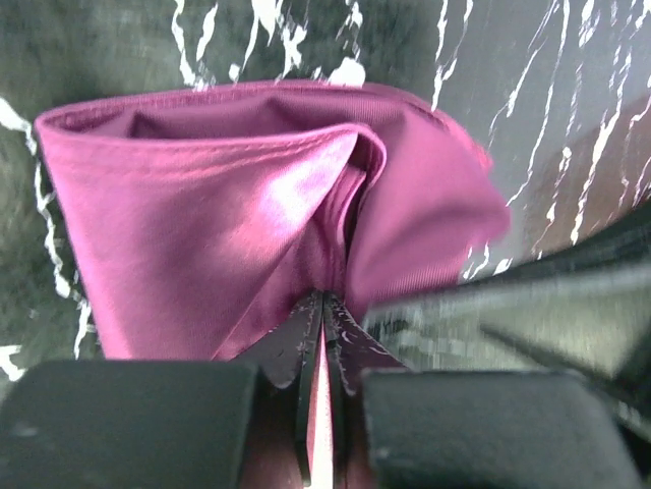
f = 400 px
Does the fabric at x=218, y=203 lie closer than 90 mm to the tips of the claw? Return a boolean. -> true
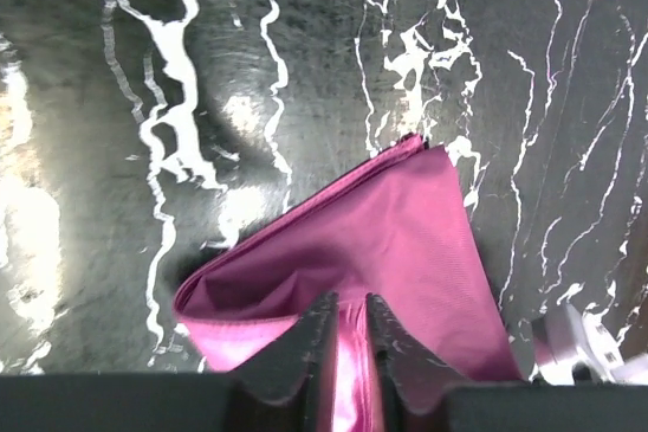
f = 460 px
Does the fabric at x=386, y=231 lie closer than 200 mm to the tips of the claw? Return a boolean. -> true
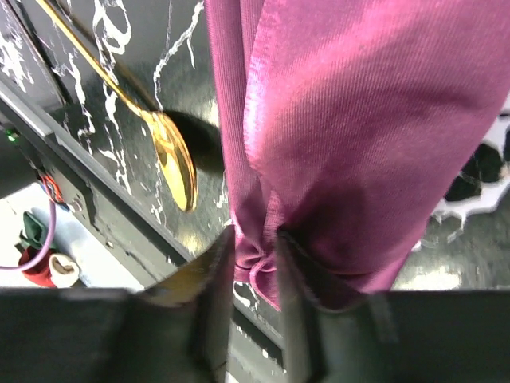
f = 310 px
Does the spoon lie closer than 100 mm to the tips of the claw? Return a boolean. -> true
